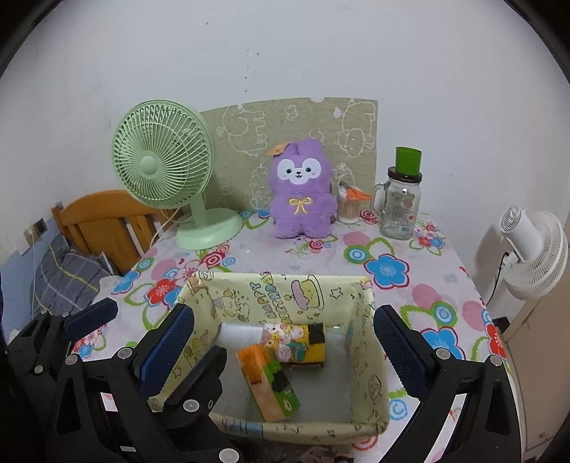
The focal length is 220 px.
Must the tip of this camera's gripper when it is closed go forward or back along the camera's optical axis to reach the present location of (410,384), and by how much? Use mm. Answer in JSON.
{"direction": "back", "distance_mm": 66}

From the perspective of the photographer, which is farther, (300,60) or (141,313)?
(300,60)

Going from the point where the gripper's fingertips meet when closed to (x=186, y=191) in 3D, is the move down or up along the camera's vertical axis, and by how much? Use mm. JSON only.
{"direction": "up", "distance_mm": 132}

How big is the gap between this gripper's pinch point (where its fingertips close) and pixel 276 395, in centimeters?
9.0

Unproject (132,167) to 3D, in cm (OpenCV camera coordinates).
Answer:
(-27.4, -13.9, 31.2)

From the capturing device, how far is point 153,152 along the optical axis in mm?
293

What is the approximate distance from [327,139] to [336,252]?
0.267m

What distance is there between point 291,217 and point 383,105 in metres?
0.345

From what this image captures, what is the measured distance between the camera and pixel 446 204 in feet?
1.608

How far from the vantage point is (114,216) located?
64.3 centimetres

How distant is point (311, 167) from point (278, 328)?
323 millimetres

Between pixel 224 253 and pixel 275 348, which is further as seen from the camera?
pixel 224 253

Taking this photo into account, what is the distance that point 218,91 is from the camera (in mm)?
422

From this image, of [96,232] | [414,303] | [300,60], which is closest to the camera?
[414,303]

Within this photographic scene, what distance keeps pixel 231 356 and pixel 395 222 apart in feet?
1.237

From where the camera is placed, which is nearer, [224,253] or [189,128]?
[189,128]

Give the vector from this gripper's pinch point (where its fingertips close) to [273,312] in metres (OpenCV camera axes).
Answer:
(-0.012, 0.042, 0.115)

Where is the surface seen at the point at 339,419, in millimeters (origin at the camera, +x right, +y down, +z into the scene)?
(57, 178, 165)

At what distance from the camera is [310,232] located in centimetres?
44.2

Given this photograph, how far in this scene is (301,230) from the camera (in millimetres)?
449

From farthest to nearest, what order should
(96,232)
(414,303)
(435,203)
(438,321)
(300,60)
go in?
(96,232), (435,203), (300,60), (414,303), (438,321)

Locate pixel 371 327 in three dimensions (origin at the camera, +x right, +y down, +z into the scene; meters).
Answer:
(0.074, 0.071, 0.166)

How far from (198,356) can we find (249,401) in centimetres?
7.7

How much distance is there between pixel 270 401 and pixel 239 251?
0.323m

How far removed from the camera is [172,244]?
1.580 feet

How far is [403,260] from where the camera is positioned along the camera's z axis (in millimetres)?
364

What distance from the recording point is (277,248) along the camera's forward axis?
437 millimetres
